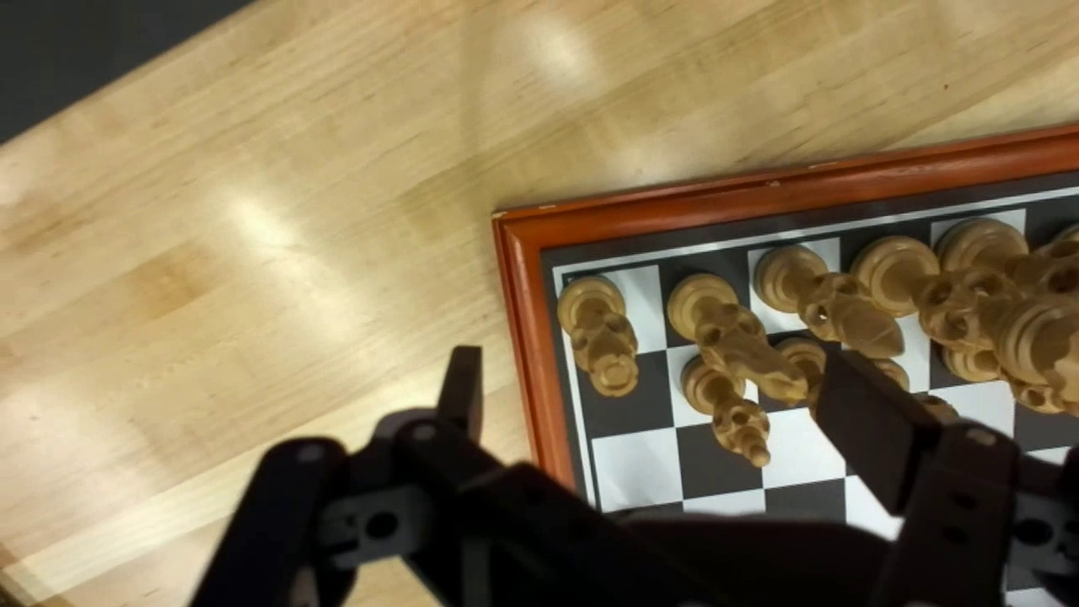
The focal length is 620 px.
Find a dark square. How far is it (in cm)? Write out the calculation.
Position in the image: (814, 500)
Edges: (765, 502), (845, 500)
Size in the image = √((845 - 765)² + (502 - 500)²) = 80 px
Physical size ≈ 3.9 cm
Depth = focal length × physical size / size in the image = 620 × 3.9 / 80 = 30.2 cm
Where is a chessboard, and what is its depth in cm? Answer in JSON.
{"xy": [627, 445], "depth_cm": 29.8}
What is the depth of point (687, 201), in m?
0.272
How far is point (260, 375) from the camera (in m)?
0.308
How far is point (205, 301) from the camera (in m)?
0.297
